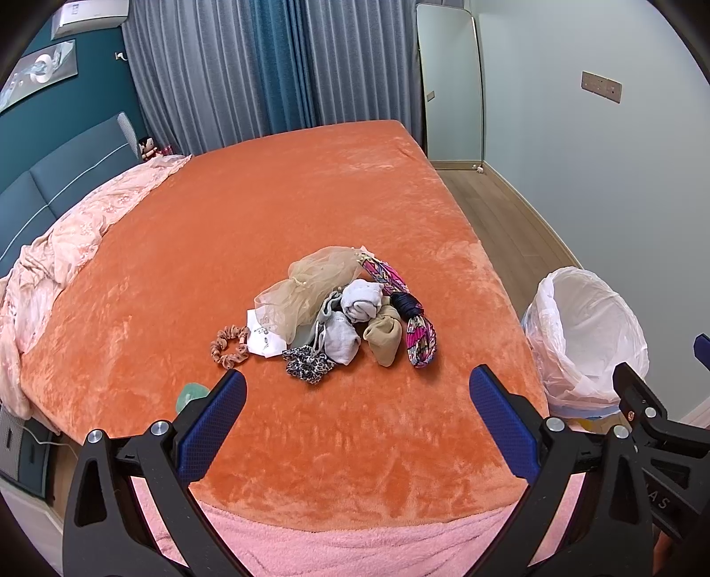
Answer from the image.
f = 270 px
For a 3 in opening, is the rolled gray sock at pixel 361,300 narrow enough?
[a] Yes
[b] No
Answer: a
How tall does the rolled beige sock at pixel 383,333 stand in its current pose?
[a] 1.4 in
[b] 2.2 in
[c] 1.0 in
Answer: b
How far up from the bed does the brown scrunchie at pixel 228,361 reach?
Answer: 0.6 in.
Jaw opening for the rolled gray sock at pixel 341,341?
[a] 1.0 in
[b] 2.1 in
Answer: b
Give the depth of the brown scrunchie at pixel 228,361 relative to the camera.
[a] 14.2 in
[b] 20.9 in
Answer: a
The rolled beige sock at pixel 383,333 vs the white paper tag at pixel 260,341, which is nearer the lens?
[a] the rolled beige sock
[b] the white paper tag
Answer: a
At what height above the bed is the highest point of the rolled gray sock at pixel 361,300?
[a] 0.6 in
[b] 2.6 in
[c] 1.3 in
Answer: b
